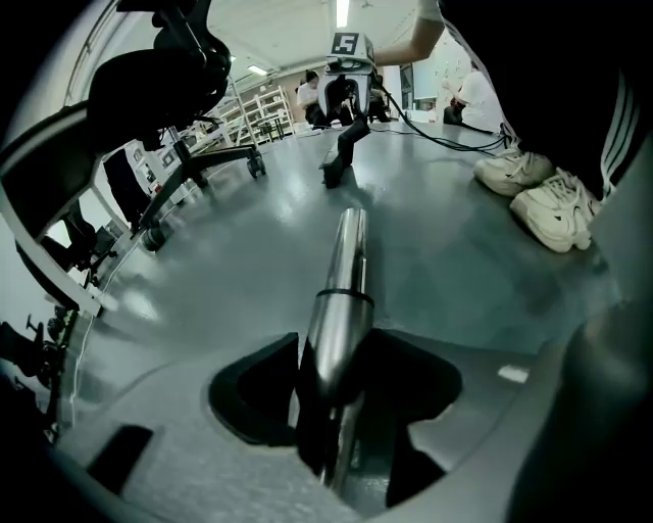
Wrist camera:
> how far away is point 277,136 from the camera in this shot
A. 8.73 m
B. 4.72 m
B. 4.72 m
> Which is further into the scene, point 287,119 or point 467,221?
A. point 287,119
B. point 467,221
A. point 287,119
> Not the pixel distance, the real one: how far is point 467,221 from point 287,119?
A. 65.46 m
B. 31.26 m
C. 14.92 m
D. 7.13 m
D. 7.13 m
